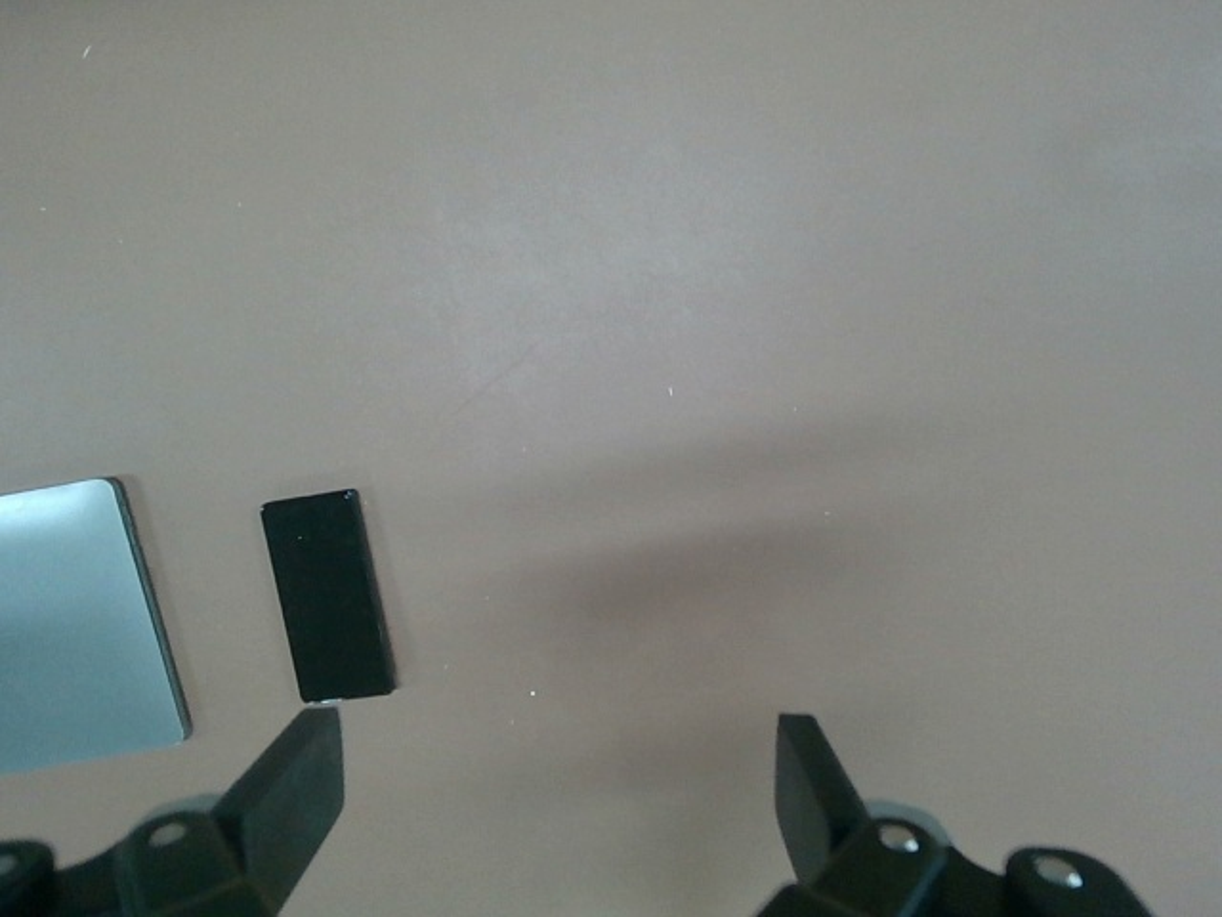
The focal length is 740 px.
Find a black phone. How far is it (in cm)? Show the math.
Pixel: (316, 533)
Opposite edges: (308, 498), (350, 698)
Size in pixels = sqrt((350 - 308)**2 + (698 - 498)**2) = 204 px
Physical size ~ 15.7 cm
Depth = focal length * physical size / size in pixels = 740 * 15.7 / 204 = 57.0 cm
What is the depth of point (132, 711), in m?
0.56
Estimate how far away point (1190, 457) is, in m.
0.53
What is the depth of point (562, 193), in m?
0.51
